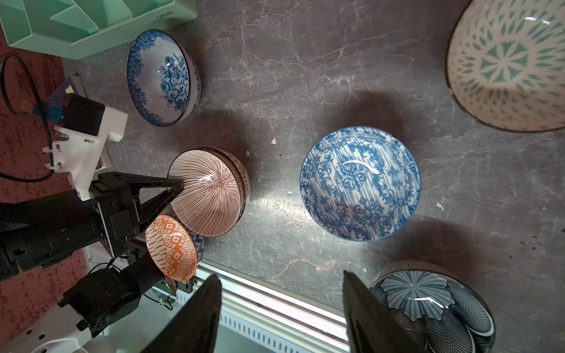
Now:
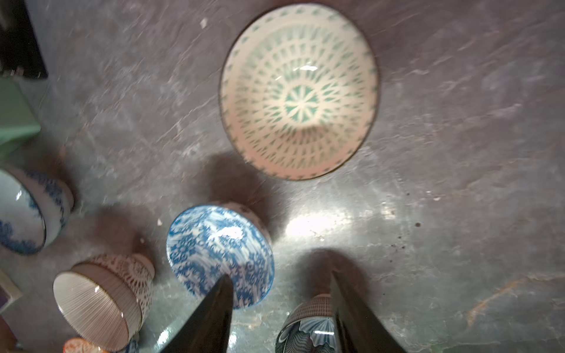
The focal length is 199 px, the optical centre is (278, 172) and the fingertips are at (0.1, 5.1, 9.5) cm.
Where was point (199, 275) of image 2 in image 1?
[314, 198]
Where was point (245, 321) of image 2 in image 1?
[315, 262]
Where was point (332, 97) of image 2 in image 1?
[548, 63]
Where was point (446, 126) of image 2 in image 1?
out of view
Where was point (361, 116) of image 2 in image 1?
out of view
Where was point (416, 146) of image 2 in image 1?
out of view
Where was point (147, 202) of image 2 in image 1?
[271, 118]
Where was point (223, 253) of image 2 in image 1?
[334, 188]
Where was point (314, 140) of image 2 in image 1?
[504, 103]
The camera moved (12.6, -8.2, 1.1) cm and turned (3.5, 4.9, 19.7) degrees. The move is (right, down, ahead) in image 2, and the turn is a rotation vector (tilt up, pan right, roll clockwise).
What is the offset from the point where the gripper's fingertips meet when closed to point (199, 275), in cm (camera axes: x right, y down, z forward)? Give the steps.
In image 1: (314, 198)
Lens distortion: small
With the camera's turn undone = (314, 198) rotated by (-3.5, -4.9, -19.7) degrees = (306, 199)
Disparity in x = 306 − 199 = 107 px
Pixels from centre = 306 − 278 = 28 px
Depth = (focal length × move right − pixels from centre × move ahead) ÷ disparity = (199 × 12.6 − 28 × 1.1) ÷ 107 = (2507.4 − 30.8) ÷ 107 = 2476.6 ÷ 107 = 23.1 cm
Right of the camera ≈ -9.3 cm
Down from the camera ≈ 11.2 cm
From the fingertips = (right, down, depth) − fingertips = (-9.3, 11.2, 23.1) − (0.1, 5.1, 9.5) = (-9.4, 6.1, 13.6) cm
Between the fingers? no
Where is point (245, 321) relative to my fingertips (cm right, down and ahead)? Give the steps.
In image 1: (315, 262)
Lens distortion: small
With the camera's turn undone = (315, 262) rotated by (-3.5, -4.9, -19.7) degrees = (329, 260)
Disparity in x = 329 − 245 = 84 px
Pixels from centre = 329 − 278 = 51 px
Depth = (focal length × move right − pixels from centre × move ahead) ÷ disparity = (199 × 12.6 − 51 × 1.1) ÷ 84 = (2507.4 − 56.1) ÷ 84 = 2451.3 ÷ 84 = 29.2 cm
Right of the camera ≈ -4.9 cm
Down from the camera ≈ 20.5 cm
From the fingertips = (right, down, depth) − fingertips = (-4.9, 20.5, 29.2) − (0.1, 5.1, 9.5) = (-5.0, 15.4, 19.7) cm
Between the fingers? no
